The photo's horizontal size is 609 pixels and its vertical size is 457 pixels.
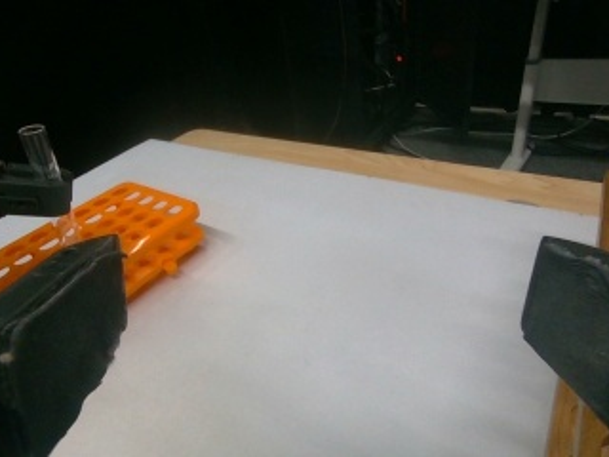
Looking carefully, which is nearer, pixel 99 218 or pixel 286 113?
pixel 99 218

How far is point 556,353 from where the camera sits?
81 millimetres

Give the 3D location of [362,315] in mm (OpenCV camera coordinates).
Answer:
(42, 63, 305)

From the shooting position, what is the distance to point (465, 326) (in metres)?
0.286

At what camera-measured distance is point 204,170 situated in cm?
54.6

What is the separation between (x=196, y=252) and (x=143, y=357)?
0.404 ft

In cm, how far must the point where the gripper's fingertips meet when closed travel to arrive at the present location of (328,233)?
28.3

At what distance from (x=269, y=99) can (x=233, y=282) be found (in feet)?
4.719

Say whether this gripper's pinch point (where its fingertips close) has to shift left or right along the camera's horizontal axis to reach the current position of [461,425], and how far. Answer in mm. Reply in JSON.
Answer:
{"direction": "right", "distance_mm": 83}

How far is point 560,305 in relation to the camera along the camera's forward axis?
7.9 cm

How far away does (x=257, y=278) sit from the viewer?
0.353 meters

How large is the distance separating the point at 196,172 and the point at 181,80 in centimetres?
111.1

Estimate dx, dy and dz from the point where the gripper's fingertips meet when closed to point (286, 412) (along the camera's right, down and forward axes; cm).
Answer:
(-1.4, 10.5, 13.7)

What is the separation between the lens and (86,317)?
0.071 m

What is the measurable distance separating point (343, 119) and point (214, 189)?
4.037 feet

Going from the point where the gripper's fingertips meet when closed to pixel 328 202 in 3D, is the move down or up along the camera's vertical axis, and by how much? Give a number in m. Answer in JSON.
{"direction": "up", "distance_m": 0.033}

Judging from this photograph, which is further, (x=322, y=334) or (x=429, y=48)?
(x=429, y=48)

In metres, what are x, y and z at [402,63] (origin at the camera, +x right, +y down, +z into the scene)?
(0.471, -0.797, 2.025)

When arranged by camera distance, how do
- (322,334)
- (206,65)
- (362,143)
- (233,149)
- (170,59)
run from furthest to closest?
(362,143) → (206,65) → (170,59) → (233,149) → (322,334)

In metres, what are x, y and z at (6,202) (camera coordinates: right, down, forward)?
(-0.185, -0.016, 0.245)

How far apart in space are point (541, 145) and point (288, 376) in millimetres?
1839

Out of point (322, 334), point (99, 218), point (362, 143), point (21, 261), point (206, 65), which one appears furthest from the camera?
point (362, 143)

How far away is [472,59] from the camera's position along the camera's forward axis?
4.961 feet

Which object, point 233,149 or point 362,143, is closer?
point 233,149

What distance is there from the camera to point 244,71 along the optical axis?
1.637 meters

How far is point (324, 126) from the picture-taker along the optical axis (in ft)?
5.457

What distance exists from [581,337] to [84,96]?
1.300m
